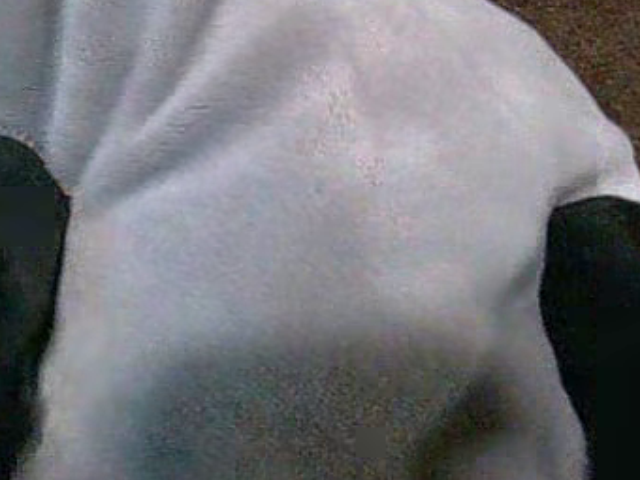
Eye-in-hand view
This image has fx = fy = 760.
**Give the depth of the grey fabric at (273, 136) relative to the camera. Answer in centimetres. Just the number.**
8.8

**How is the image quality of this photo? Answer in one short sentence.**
The photo is grainy and blurry, with little fine detail.

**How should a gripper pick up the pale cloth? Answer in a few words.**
Pinch it at a fold and lift.

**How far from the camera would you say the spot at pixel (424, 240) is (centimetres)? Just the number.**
8.9

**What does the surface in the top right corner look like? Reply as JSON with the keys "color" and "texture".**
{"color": "brown", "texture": "speckled"}

